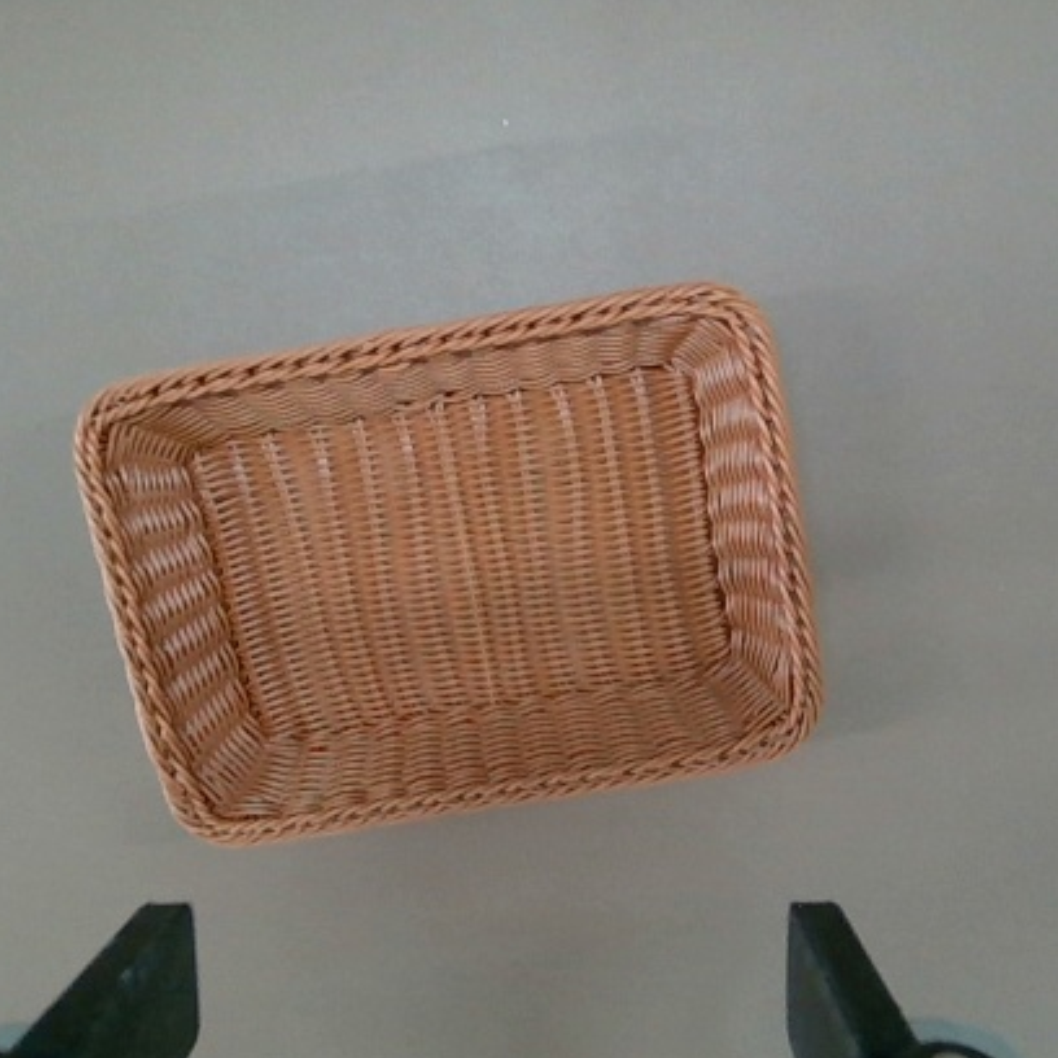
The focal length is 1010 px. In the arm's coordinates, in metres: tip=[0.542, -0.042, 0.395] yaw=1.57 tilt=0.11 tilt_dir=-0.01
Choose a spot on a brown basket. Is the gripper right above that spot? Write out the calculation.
Brown basket: at (478, 561)
Going straight down, the gripper lands at: (539, 516)
Gap right in the image ~ -0.034 m
Gap up in the image ~ -0.024 m
Image right, in the arm's axes = (cos(yaw), sin(yaw)) = (cos(1.57), sin(1.57)) = (0.001, 1.000)
Image up, in the arm's axes = (-sin(yaw), cos(yaw)) = (-1.000, 0.001)
Move = gap right * image right + gap up * image up = -0.034 * (0.001, 1.000) + (-0.024) * (-1.000, 0.001) = (0.024, -0.034) m
Target = tip + move = (0.542, -0.042) + (0.024, -0.034) = (0.566, -0.076) m
Distance to move = sqrt(0.024**2 + (-0.034)**2) = 0.042 m
Lined up (within 0.02 m)? 0.042 >= 0.02, so no
